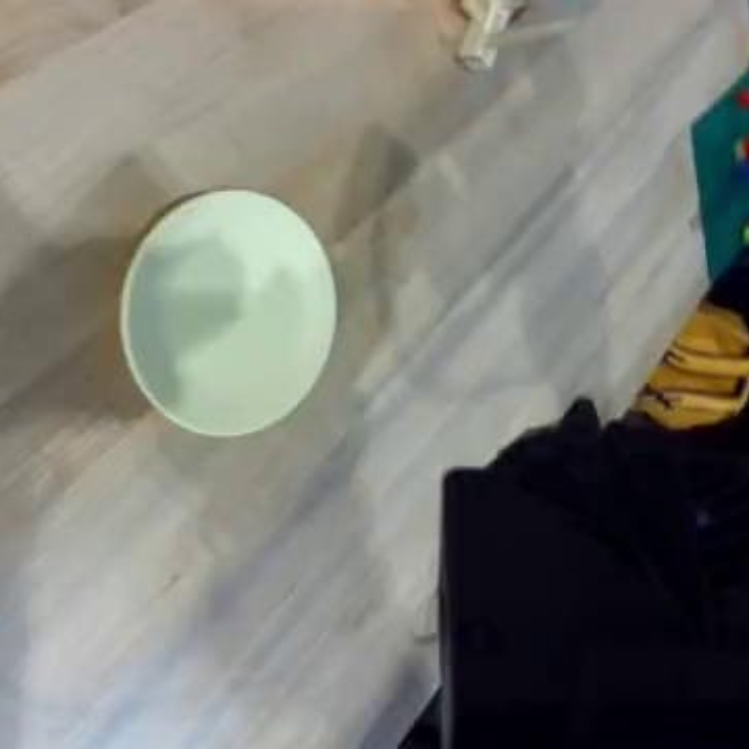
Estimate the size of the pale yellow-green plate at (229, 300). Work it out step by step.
True span ~ 11.3 cm
Opposite edges: (228, 192), (228, 435)
Span in the image = 435 - 192 = 243 px
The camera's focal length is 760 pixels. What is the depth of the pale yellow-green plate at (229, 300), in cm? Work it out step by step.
Distance = focal length * true span / span in the image = 760 * 11.3 / 243 = 35.3 cm
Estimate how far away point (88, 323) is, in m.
0.311
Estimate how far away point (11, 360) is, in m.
0.292
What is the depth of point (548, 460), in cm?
16.8
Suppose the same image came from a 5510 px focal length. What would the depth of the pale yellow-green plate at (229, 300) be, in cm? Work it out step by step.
Distance = focal length * true span / span in the image = 5510 * 11.3 / 243 = 256.2 cm
